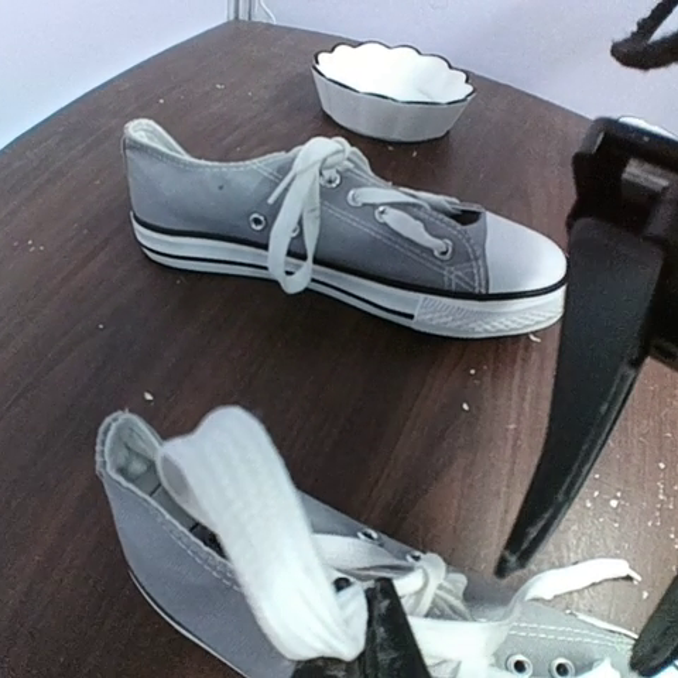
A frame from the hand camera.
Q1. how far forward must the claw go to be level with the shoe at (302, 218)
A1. 6.0 in

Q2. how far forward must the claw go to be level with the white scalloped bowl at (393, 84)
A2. 16.5 in

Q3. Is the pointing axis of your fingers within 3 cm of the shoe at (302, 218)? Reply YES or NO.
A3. NO

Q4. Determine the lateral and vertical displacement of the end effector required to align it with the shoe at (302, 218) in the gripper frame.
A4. Left 1.1 in, up 2.2 in

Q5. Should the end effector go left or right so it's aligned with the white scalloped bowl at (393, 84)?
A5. Right

